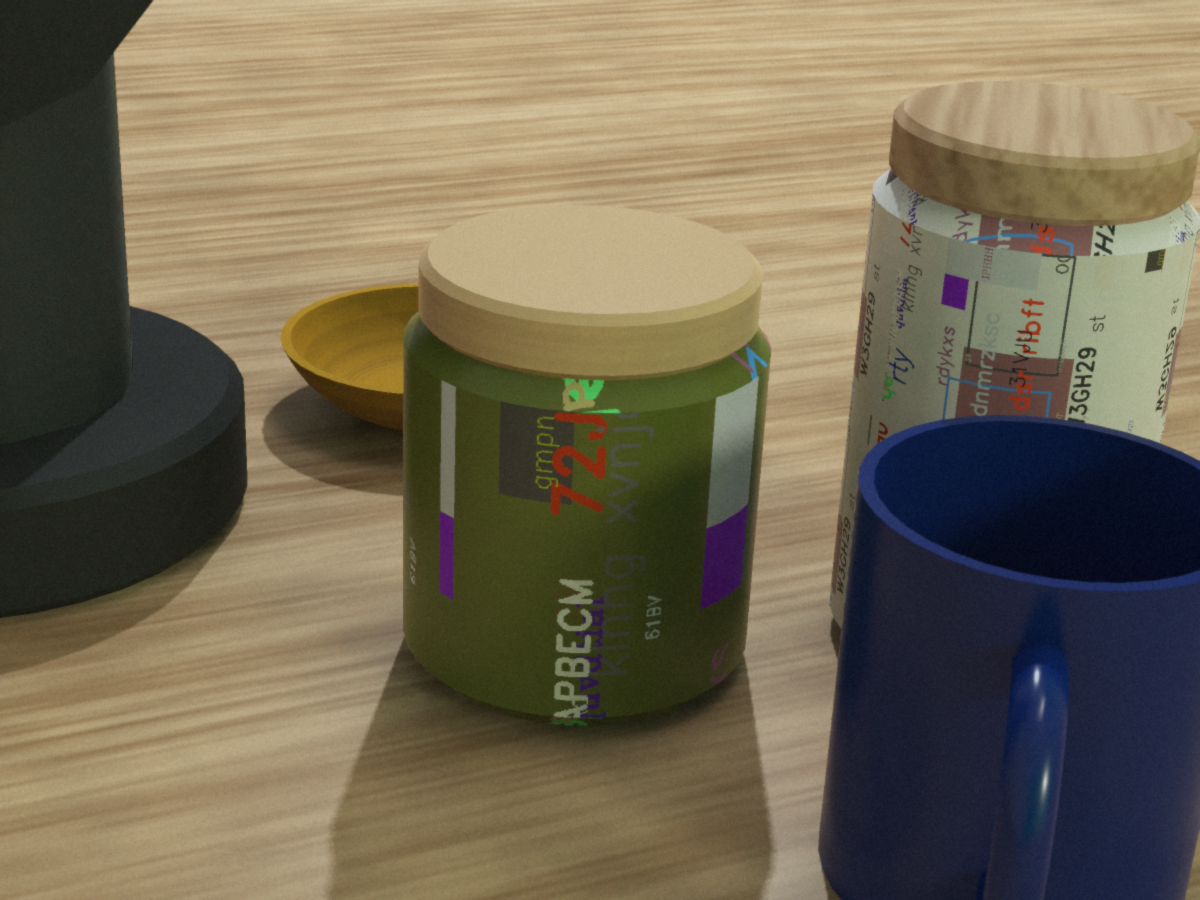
The real width of the jar at (582, 460) is roughly 8.1 cm.
At its longest, the jar at (582, 460) measures roughly 12.3 cm.
The jar at (582, 460) lies at roughly 41.3 cm from the camera.
